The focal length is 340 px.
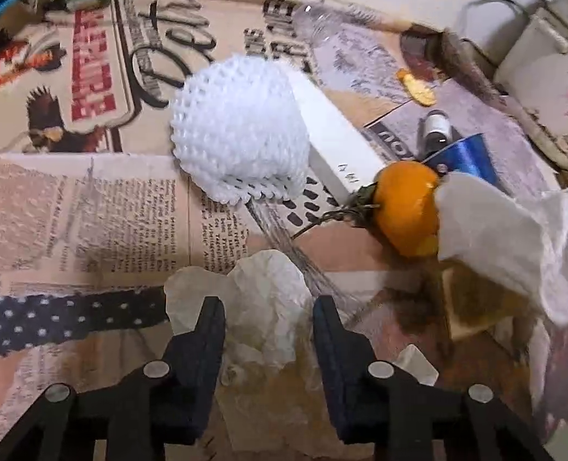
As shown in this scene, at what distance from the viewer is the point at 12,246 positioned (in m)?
0.16

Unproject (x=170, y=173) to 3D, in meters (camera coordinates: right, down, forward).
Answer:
(-0.075, -0.038, 0.213)

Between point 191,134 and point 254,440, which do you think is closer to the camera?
point 254,440

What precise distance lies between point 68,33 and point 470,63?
20.33 inches

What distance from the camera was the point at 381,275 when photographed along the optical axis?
0.719 ft

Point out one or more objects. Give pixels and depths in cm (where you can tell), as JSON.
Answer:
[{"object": "newspaper-covered table", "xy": [51, 208], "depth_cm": 17.5}, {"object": "white foam fruit net", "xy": [239, 137]}, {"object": "stem", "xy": [363, 204], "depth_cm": 22.0}]

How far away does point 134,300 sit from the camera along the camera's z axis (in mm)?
167

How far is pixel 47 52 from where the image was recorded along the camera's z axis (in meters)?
0.24

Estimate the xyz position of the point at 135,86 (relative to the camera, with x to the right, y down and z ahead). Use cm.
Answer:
(-12.5, -12.2, 24.6)

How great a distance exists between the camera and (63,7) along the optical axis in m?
0.28

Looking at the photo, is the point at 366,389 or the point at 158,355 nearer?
the point at 366,389

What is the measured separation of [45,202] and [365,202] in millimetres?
212

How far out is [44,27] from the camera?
0.853ft

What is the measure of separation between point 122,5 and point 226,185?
32.5 centimetres

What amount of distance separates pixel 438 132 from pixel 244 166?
0.21m

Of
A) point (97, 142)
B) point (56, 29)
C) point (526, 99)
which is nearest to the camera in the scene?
point (97, 142)

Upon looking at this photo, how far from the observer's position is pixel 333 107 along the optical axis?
0.882 feet

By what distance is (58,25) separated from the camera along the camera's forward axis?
26.6 cm
